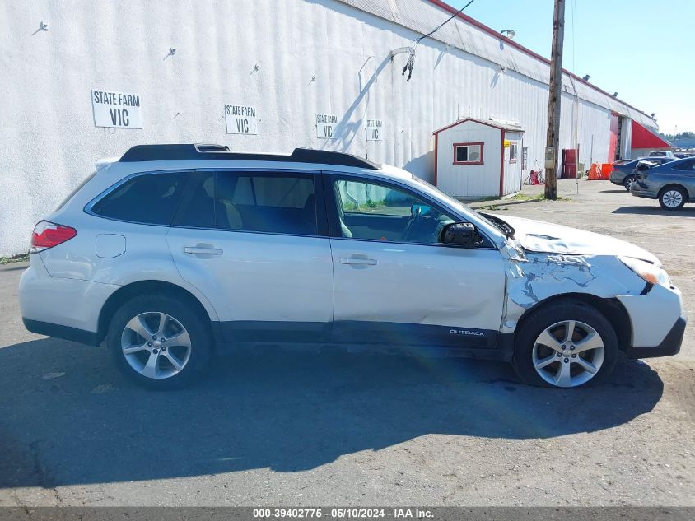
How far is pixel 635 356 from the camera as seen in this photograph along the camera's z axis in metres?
4.09

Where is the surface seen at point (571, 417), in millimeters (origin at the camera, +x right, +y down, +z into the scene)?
(1518, 1064, 3722)

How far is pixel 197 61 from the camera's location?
475 inches

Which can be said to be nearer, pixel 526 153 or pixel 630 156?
pixel 526 153

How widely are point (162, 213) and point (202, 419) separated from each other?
1.54 meters

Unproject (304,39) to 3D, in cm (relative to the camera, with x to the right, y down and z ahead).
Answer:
(-117, -599, 1487)

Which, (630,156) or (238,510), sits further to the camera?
(630,156)

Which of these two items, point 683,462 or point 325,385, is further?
point 325,385

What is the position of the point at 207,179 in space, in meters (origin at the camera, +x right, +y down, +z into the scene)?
(-1.07, -0.62, 4.17)

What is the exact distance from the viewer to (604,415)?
3.76 meters

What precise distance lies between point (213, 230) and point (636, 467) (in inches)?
123

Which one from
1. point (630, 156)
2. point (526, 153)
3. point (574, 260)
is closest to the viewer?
point (574, 260)

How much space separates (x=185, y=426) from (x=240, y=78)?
10962 millimetres

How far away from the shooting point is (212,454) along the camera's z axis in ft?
10.8

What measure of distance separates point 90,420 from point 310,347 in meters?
1.58

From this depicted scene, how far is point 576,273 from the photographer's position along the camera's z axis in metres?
3.92

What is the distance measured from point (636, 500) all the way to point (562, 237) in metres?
2.05

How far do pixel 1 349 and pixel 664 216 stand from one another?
1519 cm

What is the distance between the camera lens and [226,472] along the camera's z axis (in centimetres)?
312

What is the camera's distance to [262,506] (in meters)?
2.83

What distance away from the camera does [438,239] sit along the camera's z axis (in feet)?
13.2

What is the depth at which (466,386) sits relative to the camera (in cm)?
423

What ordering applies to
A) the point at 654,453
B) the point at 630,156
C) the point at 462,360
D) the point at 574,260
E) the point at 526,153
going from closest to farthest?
the point at 654,453, the point at 574,260, the point at 462,360, the point at 526,153, the point at 630,156
